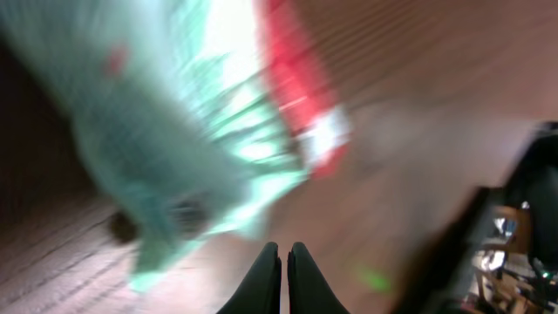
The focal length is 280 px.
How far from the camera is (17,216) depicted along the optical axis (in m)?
0.084

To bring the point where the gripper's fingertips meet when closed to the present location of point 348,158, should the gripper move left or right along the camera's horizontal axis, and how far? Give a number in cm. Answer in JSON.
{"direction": "right", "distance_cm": 4.3}

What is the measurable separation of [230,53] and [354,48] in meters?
0.081

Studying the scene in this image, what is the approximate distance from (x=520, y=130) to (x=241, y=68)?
0.502 meters

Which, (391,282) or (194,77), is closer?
(194,77)

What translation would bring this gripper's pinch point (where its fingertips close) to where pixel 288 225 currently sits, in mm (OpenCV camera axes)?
(5, 4, 61)

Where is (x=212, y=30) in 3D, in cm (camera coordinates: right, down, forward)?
(-2.7, -5.0, 11.0)

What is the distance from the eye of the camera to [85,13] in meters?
0.085

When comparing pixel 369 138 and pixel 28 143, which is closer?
pixel 28 143

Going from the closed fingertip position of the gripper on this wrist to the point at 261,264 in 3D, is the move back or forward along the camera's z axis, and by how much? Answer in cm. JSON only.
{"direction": "back", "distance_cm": 1.9}

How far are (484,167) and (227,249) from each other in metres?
0.362

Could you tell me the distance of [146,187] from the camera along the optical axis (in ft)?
0.340

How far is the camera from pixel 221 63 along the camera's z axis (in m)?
0.115

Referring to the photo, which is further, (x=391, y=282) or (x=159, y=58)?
(x=391, y=282)

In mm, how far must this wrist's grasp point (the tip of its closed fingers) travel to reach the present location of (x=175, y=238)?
44

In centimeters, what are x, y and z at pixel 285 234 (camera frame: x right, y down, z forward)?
(0.2, 4.2, 15.7)

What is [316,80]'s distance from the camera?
14.9 cm

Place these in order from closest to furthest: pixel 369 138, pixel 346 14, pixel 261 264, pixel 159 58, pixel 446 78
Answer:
1. pixel 261 264
2. pixel 159 58
3. pixel 346 14
4. pixel 369 138
5. pixel 446 78

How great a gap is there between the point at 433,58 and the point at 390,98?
6.6 centimetres

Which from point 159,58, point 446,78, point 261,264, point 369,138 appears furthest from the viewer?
point 446,78

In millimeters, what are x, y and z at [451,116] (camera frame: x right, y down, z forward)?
(160, -39, 265)

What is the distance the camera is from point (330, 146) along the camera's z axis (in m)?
0.166

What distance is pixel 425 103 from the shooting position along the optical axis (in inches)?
9.00

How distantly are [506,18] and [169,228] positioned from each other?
392 millimetres

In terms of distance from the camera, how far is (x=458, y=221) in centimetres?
33.3

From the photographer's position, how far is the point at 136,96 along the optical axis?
0.098 m

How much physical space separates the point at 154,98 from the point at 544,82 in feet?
2.069
